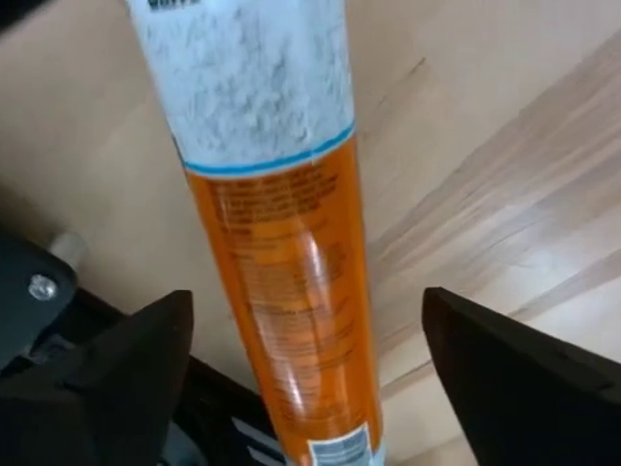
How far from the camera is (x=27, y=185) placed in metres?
0.15

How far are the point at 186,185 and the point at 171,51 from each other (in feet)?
0.24

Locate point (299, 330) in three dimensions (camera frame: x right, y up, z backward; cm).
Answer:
(-0.4, -3.1, -13.3)

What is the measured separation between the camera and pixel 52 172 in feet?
0.48

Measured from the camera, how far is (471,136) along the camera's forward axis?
0.16 m

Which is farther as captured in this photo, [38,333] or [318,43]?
[38,333]

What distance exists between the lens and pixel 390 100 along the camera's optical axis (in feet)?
0.48

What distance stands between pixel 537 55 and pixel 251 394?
202mm

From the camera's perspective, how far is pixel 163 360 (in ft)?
0.27

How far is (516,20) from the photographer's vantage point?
0.454 feet

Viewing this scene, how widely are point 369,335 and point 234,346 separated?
8.5 centimetres

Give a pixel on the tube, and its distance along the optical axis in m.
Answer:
(283,259), 0.116 m

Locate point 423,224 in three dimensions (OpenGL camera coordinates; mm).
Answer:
(47, 3, -180)

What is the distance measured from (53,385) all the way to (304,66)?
0.08 m

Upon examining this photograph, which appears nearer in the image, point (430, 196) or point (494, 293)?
point (430, 196)

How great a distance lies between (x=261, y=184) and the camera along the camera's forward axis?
4.06 inches

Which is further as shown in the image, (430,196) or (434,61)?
(430,196)

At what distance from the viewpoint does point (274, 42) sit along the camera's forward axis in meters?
0.09
